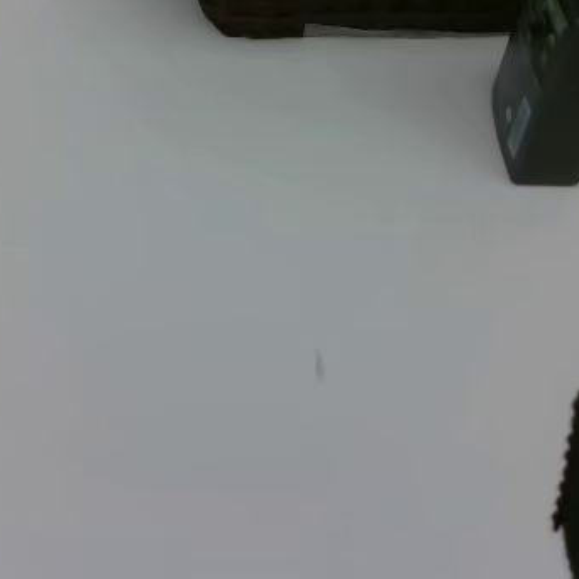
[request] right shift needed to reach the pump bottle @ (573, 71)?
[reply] yes
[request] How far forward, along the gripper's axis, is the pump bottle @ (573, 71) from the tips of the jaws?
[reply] 30.1 cm
